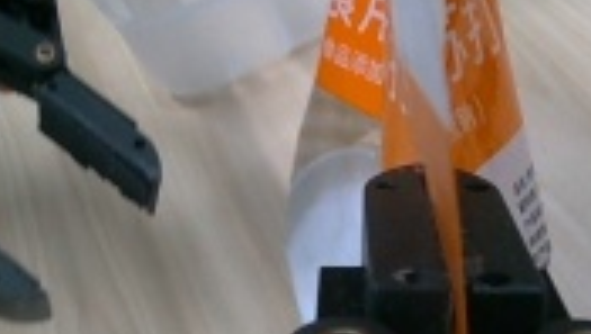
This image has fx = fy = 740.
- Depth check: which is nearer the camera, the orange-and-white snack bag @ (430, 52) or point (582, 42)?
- The orange-and-white snack bag @ (430, 52)
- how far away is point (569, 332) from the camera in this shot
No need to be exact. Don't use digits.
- Seventy millimetres
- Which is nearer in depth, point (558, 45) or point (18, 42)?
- Point (18, 42)
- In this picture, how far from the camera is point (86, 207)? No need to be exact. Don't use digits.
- Three hundred five millimetres
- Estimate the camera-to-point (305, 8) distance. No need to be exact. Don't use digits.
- Three hundred twelve millimetres
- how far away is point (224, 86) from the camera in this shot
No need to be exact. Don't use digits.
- Three hundred twenty-six millimetres
